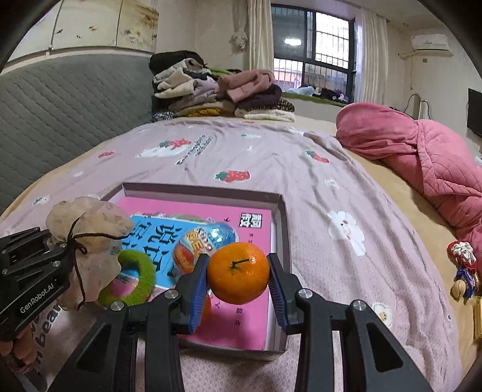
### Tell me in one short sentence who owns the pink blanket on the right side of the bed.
I can't tell from the photo who owns the pink blanket.

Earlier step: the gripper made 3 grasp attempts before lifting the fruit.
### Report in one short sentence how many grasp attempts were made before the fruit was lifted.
The gripper made 3 grasp attempts before lifting the fruit.

### Can I get the width of the orange at (237, 273)?
about 3.5cm

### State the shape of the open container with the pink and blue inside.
Square with rounded corners

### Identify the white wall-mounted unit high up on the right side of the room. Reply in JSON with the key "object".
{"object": "air conditioner"}

